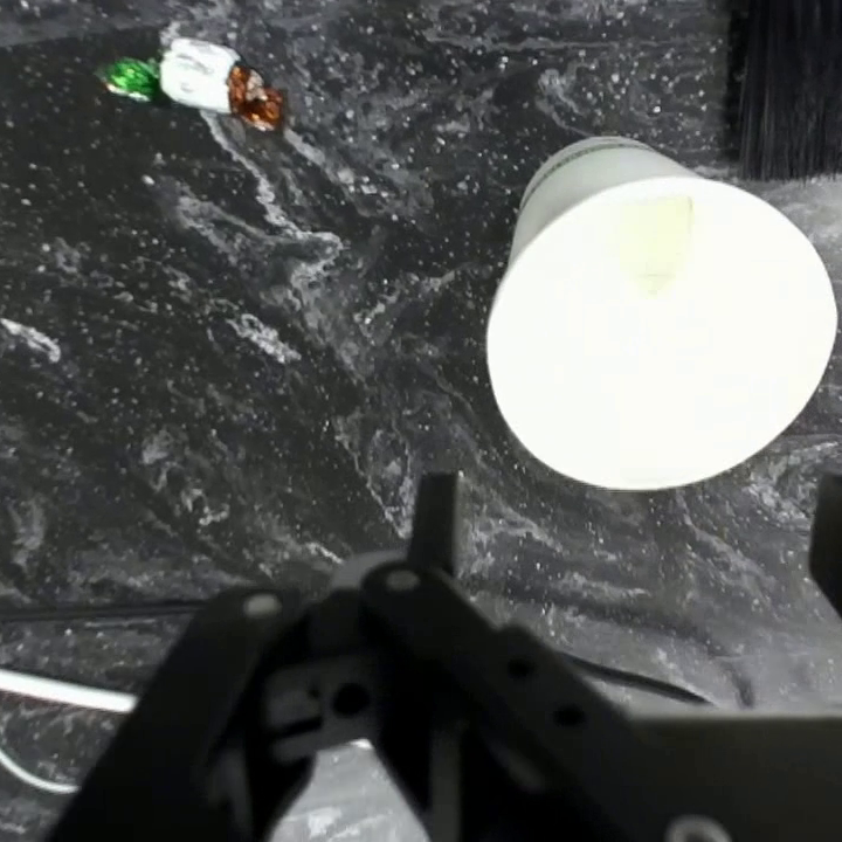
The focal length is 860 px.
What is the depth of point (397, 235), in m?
0.31
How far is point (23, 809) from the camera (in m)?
0.47
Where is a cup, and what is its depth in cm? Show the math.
Position in the image: (656, 350)
Edges: (507, 266), (807, 403)
Apparent span = √((807 − 507)² + (403 − 266)²) = 330 px
Physical span ≈ 7.9 cm
Depth = focal length × physical span ÷ apparent span = 860 × 7.9 ÷ 330 = 20.6 cm
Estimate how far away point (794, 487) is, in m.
0.37
